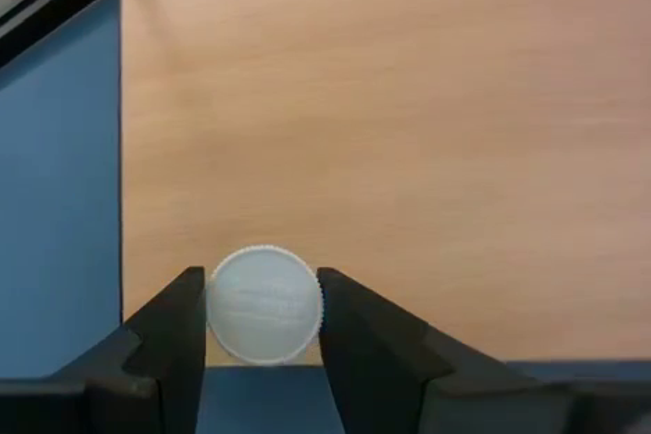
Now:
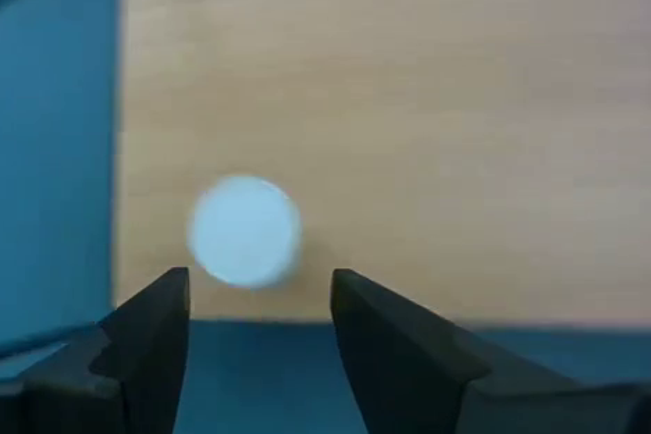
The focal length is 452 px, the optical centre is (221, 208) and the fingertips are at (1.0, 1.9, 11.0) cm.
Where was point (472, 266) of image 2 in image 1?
[471, 309]
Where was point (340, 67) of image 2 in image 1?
[328, 128]
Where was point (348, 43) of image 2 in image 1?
[335, 106]
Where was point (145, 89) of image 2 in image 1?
[142, 155]
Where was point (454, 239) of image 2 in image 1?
[451, 284]
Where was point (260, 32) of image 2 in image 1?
[249, 98]
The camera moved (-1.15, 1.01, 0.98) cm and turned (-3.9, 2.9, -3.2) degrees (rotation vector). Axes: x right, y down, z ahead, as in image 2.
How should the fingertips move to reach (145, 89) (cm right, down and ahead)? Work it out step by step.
Same point in image 1: (142, 155)
Lens distortion: small
With the camera's turn undone = (142, 155) rotated by (3.9, -2.9, 3.2) degrees = (121, 118)
Shift in y = 118 - 89 = 29 px
Pixels from centre = 118 - 208 = -90 px
Depth = (focal length * move down - pixels from centre * move ahead) / shift = (452 * 1.01 - (-90) * 0.98) / 29 = (456.52 - (-88.2)) / 29 = 544.72 / 29 = 18.8 cm
Right of the camera = (x - centre x) * depth / focal length = (145 - 221) * 18.8 / 452 = -3.2 cm
Down from the camera = (y - centre y) * depth / focal length = (89 - 208) * 18.8 / 452 = -4.9 cm
Offset = (right, down, depth) - fingertips = (-3.2, -4.9, 18.8) - (1.0, 1.9, 11.0) = (-4.2, -6.8, 7.8) cm
Between the fingers? no
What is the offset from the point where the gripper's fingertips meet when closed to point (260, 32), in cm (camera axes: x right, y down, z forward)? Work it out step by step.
Same point in image 1: (249, 98)
Lens distortion: small
With the camera's turn undone = (249, 98) rotated by (3.9, -2.9, 3.2) degrees = (233, 66)
Shift in y = 66 - 32 = 34 px
Pixels from centre = 66 - 208 = -142 px
Depth = (focal length * move down - pixels from centre * move ahead) / shift = (452 * 1.01 - (-142) * 0.98) / 34 = (456.52 - (-139.16)) / 34 = 595.68 / 34 = 17.5 cm
Right of the camera = (x - centre x) * depth / focal length = (260 - 221) * 17.5 / 452 = 1.5 cm
Down from the camera = (y - centre y) * depth / focal length = (32 - 208) * 17.5 / 452 = -6.8 cm
Offset = (right, down, depth) - fingertips = (1.5, -6.8, 17.5) - (1.0, 1.9, 11.0) = (0.5, -8.7, 6.5) cm
Between the fingers? no
